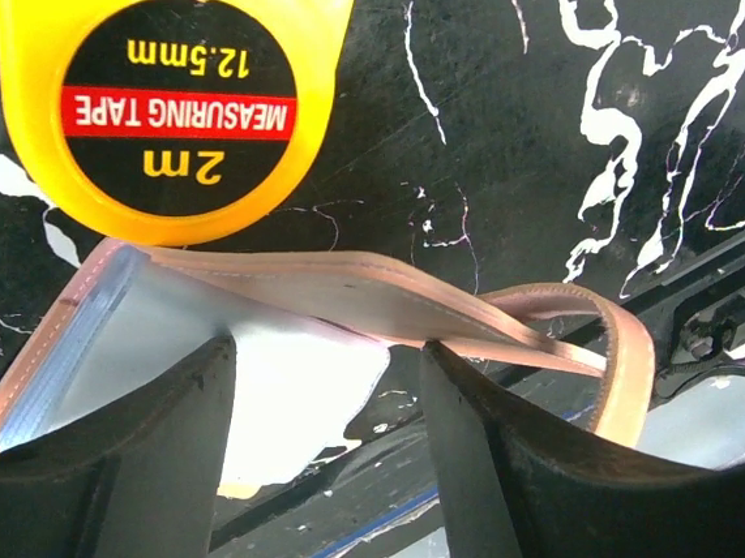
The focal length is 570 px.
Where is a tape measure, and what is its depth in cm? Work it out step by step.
Location: (168, 63)
Endpoints: (3, 105), (330, 105)
Size in the image = 330 - 3 = 327 px
Physical size ≈ 5.4 cm
Depth = focal length · physical size / size in the image = 570 · 5.4 / 327 = 9.4 cm
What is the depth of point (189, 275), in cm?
13.4
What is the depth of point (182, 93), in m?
0.093
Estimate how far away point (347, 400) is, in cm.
19.6
